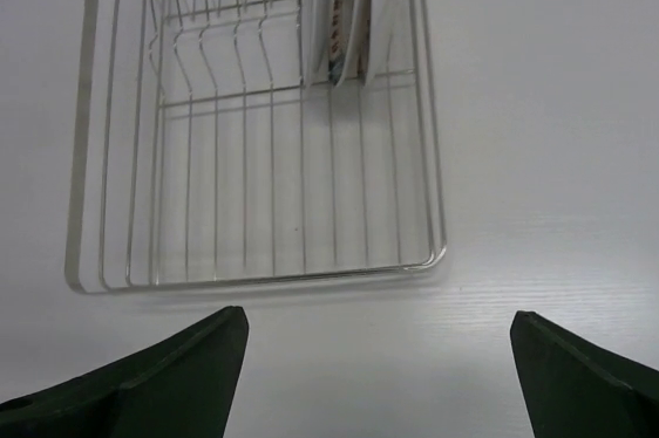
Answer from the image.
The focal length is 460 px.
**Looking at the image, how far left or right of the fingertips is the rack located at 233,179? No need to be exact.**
Just about 149 mm left.

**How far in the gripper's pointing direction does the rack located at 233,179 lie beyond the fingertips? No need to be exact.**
Roughly 291 mm.

